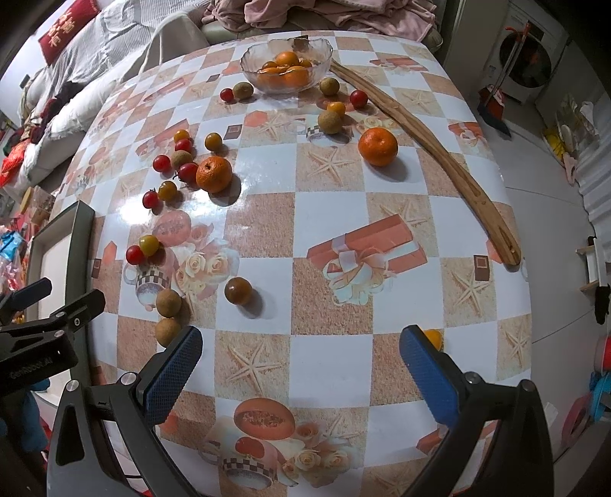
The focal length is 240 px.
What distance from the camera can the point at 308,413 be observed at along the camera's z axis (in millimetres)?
162

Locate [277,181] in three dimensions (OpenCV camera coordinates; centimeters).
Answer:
(-2.2, -7.7, 21.8)

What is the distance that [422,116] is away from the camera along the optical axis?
0.227 metres

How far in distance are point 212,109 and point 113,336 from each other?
0.317 meters

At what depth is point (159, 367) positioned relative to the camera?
7.2 centimetres

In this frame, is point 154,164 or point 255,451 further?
point 154,164

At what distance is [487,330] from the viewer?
0.523 ft

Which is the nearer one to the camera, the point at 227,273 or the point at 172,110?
the point at 227,273

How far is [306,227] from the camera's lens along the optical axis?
0.664ft

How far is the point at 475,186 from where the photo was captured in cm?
18.5

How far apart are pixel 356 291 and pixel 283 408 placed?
114 mm

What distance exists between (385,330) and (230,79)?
405mm

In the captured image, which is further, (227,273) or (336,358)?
(227,273)

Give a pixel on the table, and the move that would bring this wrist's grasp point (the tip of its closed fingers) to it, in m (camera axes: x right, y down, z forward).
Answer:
(336, 226), offset (0.030, -0.066, 0.071)

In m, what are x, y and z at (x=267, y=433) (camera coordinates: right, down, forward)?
(-0.027, 0.145, 0.158)

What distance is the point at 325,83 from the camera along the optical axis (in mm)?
227

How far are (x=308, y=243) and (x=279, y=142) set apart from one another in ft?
0.396

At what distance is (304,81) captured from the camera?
22.2 centimetres
